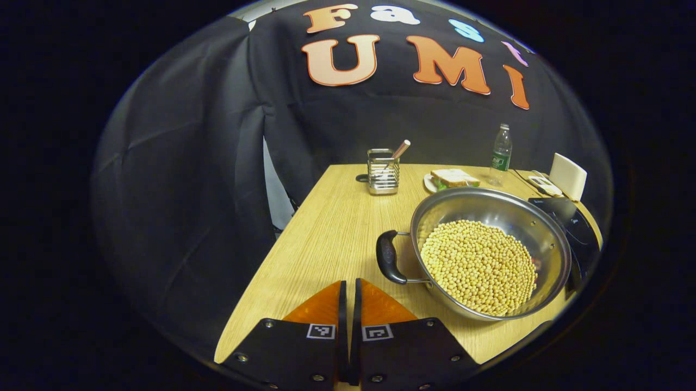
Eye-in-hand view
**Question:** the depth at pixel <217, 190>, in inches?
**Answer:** 17.5 inches.

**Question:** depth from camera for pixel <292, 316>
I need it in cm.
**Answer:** 8.0 centimeters.

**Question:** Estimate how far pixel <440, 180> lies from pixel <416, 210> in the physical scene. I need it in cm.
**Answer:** 24.4 centimeters.

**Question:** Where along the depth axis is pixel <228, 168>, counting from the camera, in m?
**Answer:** 0.481 meters.

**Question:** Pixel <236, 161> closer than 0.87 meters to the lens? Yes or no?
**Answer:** Yes.

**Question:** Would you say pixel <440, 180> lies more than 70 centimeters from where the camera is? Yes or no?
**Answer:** No.

